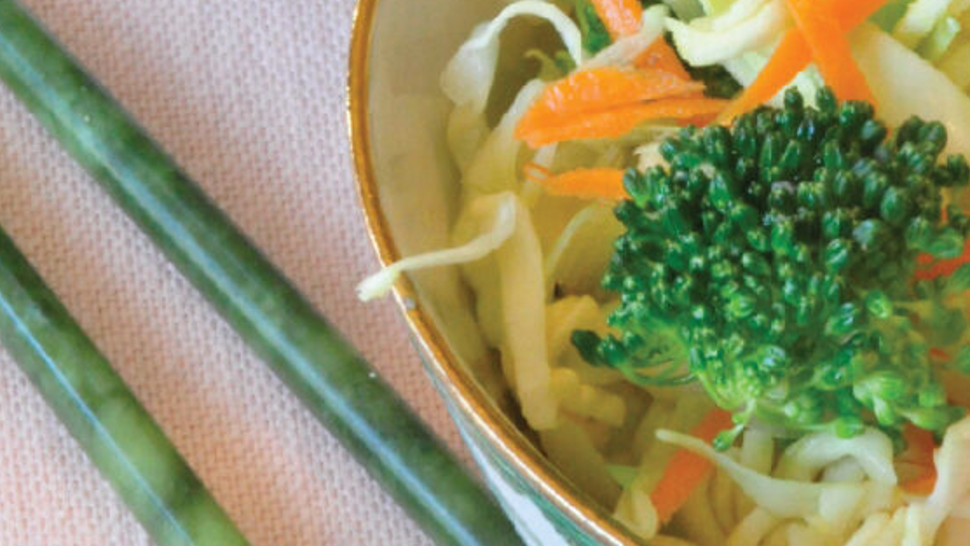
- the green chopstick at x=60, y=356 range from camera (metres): 0.35
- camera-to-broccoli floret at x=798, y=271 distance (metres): 0.28
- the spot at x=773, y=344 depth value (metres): 0.28
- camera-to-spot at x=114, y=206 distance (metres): 0.37
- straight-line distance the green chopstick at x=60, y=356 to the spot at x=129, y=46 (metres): 0.05
